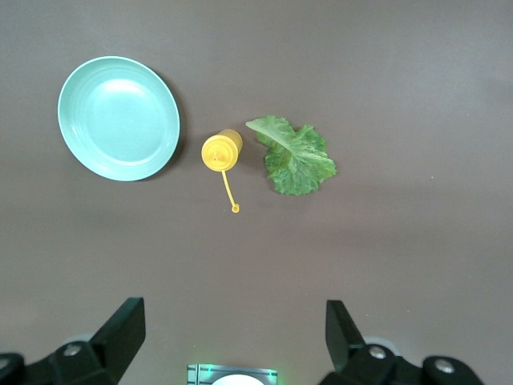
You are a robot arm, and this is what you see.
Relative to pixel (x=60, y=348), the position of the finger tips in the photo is higher.
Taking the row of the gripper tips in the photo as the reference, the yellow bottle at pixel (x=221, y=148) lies above it.
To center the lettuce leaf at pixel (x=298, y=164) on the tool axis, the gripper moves 8.3 cm to the right and 6.8 cm up.
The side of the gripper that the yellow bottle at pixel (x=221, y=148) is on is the left.
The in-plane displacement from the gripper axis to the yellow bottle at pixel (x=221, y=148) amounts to 3.3 cm to the left and 8.9 cm up.
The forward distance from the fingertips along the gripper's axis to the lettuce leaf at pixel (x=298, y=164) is 37.5 cm.
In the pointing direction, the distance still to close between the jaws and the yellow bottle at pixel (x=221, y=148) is 23.9 cm.
